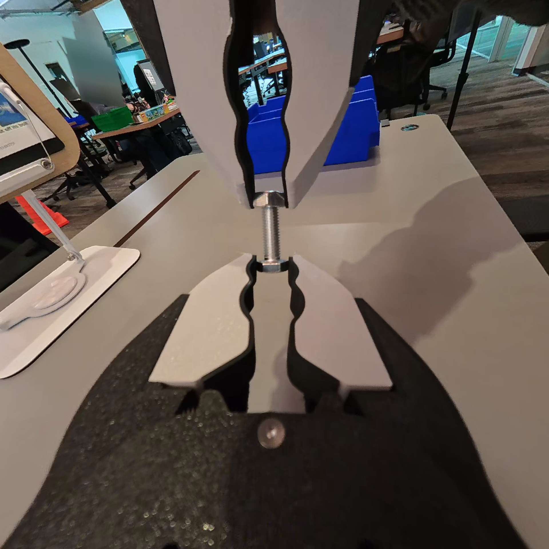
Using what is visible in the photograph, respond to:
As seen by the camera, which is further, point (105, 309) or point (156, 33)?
point (105, 309)

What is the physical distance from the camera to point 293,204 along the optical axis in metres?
0.120

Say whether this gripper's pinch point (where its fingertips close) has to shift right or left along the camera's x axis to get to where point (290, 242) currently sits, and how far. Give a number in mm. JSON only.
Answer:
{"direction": "right", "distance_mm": 23}

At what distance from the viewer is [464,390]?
16.2cm

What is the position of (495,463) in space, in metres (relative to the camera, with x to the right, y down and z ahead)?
(0.129, 0.110, 0.134)

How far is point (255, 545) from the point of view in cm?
3.6

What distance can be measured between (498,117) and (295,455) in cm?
329.0

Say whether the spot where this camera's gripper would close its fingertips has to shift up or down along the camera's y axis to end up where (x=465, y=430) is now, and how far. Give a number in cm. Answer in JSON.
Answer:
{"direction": "down", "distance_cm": 4.7}

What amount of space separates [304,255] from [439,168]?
0.919ft

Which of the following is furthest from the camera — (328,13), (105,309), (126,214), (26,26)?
(26,26)

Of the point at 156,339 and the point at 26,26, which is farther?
the point at 26,26

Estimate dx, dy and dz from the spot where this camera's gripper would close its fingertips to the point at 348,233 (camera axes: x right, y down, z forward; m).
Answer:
(0.100, -0.046, 0.167)

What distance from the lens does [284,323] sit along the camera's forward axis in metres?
0.234

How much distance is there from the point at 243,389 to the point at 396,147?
20.38 inches

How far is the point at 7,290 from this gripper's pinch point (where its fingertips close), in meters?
0.545

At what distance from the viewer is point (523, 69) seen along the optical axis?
2760 millimetres

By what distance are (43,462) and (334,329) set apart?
27.8 cm

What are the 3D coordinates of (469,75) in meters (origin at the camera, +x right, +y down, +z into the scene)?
(2.745, -2.789, 3.235)

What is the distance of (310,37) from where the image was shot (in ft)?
0.252

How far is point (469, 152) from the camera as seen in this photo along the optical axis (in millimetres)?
1821

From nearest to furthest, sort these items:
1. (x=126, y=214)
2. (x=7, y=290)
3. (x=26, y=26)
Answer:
(x=7, y=290) → (x=126, y=214) → (x=26, y=26)

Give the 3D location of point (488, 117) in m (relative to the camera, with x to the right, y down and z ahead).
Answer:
(2.020, -1.482, 2.177)

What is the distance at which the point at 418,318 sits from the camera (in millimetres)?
206

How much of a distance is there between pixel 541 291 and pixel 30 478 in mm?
451

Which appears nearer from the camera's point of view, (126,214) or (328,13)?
(328,13)

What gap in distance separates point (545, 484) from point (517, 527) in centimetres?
2.9

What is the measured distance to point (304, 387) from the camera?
76mm
